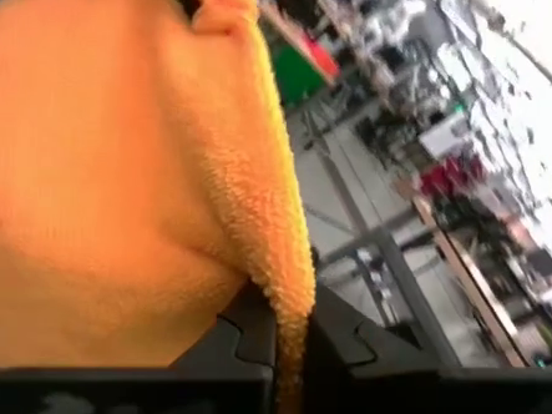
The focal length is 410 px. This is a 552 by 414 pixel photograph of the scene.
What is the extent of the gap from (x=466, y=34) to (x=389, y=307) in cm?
275.3

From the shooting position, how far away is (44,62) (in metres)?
0.136

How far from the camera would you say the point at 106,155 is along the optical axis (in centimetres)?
12.7

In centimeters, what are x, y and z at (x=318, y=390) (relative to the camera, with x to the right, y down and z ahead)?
(0.7, 3.3, 7.2)

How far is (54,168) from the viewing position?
0.124 m

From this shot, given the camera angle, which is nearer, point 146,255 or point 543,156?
point 146,255

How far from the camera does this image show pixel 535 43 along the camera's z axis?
368.5 cm

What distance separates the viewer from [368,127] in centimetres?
425.6

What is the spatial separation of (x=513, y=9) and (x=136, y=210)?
4532 millimetres

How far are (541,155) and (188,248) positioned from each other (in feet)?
13.782

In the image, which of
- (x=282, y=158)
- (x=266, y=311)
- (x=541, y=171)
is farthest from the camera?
(x=541, y=171)

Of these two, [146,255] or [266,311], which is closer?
[266,311]

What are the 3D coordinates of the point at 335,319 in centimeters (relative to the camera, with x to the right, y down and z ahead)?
(1.1, 2.0, 7.4)

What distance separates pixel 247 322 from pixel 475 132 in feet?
13.950

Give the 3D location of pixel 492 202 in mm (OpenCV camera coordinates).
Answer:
(1885, -37, 3717)

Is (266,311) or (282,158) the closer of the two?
(266,311)

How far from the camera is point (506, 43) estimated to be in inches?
149.49

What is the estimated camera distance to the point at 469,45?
3.921m

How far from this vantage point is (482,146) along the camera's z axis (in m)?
3.814

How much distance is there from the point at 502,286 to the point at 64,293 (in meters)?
3.566

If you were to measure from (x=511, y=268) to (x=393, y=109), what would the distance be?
177.9 cm

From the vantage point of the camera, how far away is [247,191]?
97 mm

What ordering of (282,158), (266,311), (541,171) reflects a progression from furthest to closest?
(541,171) → (282,158) → (266,311)
